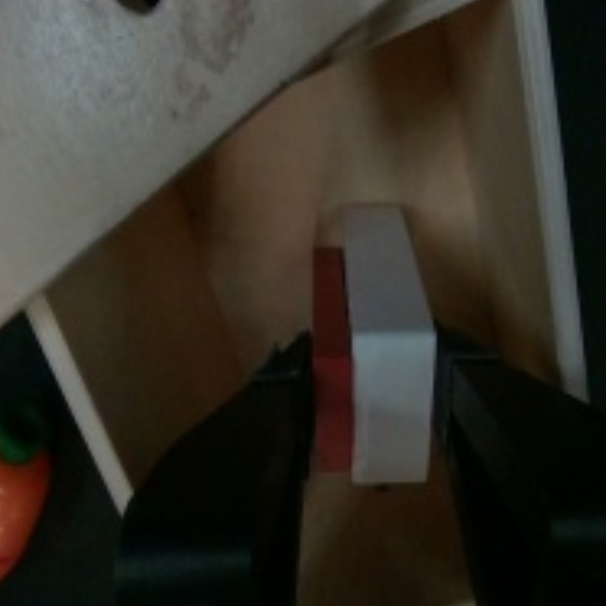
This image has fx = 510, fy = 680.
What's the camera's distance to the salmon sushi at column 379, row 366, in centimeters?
I'd estimate 11.7cm.
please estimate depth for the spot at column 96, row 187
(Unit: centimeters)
9.2cm.
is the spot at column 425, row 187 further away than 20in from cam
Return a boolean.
false
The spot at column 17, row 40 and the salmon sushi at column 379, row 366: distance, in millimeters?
83mm or so.
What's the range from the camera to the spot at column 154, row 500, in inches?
Depth: 3.0in.
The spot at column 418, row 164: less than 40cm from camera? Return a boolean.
true
